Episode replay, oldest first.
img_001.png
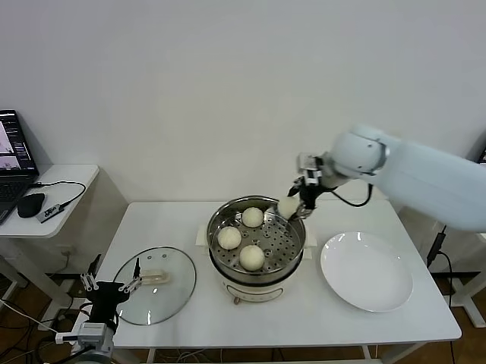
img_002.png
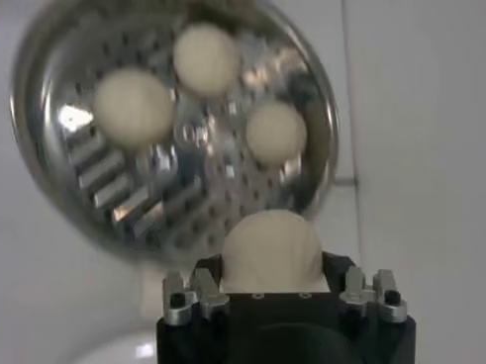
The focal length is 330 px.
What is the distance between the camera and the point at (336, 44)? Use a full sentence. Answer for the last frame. By my estimate, the point at (336, 44) is 65.9 cm from the camera.
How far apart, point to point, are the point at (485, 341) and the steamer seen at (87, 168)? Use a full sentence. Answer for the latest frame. Measured point to point, the point at (485, 341) and the steamer seen at (87, 168) are 60.0 cm apart.
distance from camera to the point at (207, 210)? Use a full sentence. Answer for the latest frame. The camera depth at the point at (207, 210) is 35.7 cm.
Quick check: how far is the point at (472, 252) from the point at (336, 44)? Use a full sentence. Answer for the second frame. From the point at (472, 252) to the point at (336, 44) it is 46.1 cm.
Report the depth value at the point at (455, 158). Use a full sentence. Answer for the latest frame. The point at (455, 158) sits 53.2 cm from the camera.
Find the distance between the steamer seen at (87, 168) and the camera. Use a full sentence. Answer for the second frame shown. From where the picture was taken, the steamer seen at (87, 168) is about 32.6 cm away.
